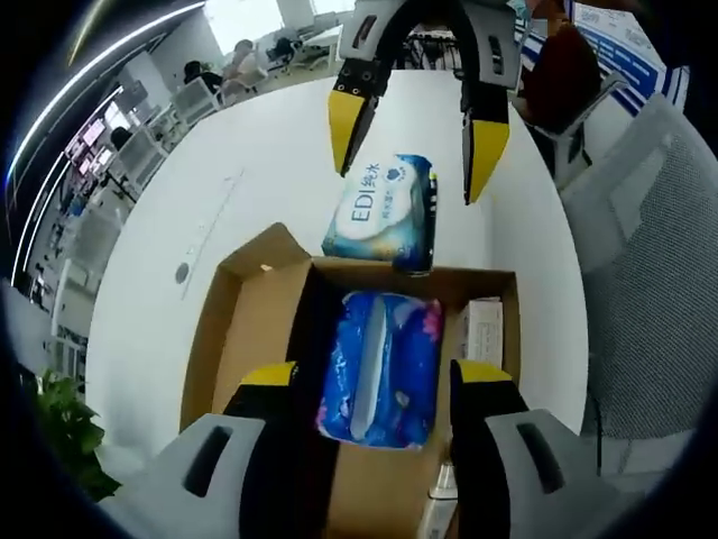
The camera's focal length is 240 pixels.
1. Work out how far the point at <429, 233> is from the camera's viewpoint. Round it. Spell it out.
twenty-seven centimetres
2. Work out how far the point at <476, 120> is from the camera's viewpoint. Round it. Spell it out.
ten centimetres
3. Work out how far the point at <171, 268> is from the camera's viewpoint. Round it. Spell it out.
thirty-three centimetres
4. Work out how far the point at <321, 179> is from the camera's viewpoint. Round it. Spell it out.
thirty-five centimetres
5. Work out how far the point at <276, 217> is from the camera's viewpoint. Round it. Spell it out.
thirty-three centimetres
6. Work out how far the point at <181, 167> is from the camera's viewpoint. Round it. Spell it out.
fifty-three centimetres
